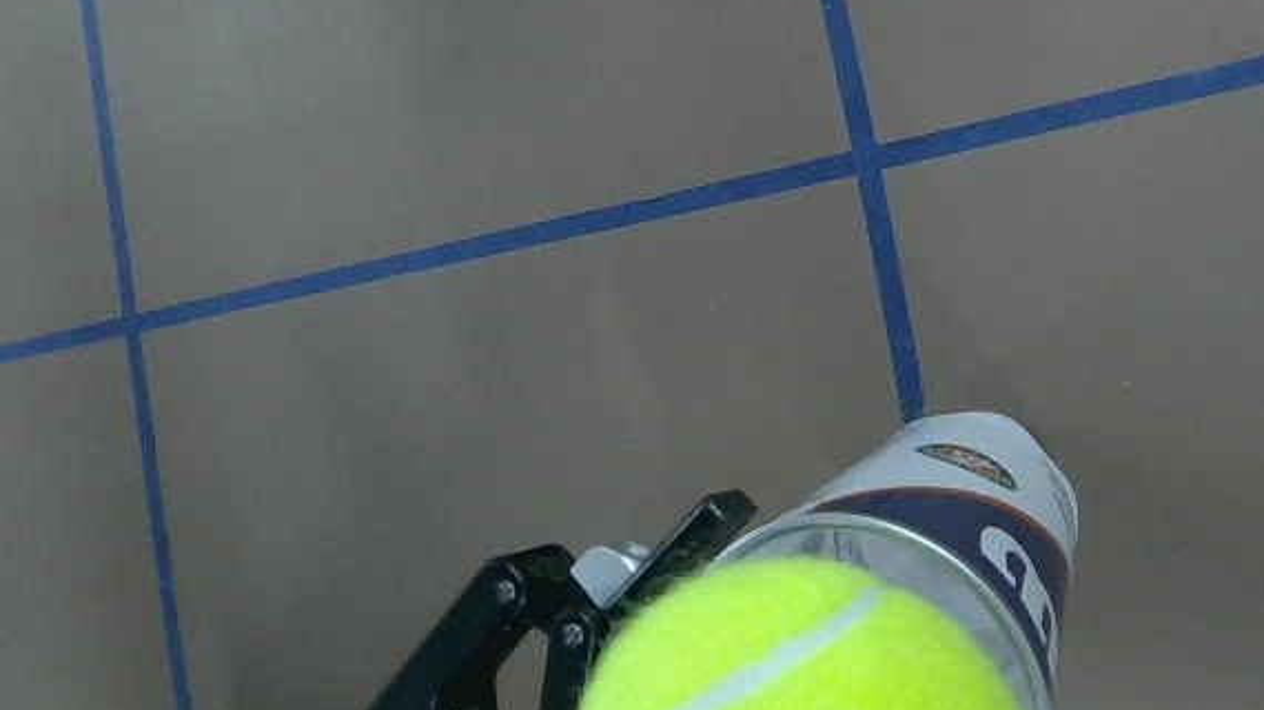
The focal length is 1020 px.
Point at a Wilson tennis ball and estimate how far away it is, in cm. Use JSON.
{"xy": [794, 673], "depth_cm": 12.6}
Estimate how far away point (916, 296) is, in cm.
40.4
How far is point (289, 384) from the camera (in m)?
0.508
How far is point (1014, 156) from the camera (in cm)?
39.2
